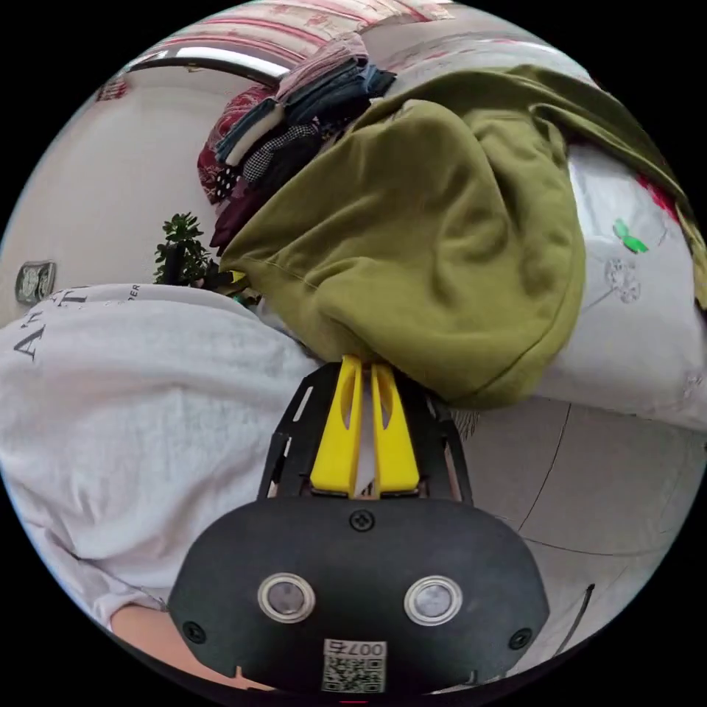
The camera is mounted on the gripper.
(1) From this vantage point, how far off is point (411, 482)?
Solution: 5.8 cm
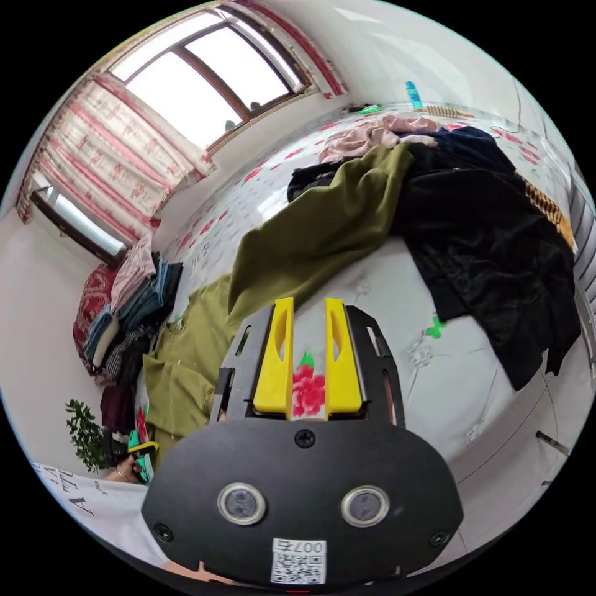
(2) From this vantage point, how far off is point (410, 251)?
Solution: 34.6 cm
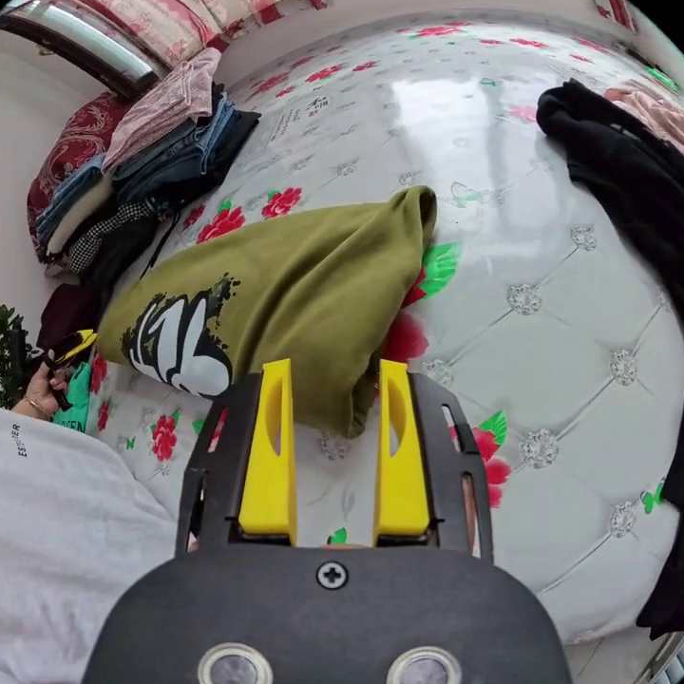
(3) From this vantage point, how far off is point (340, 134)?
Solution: 61.2 cm
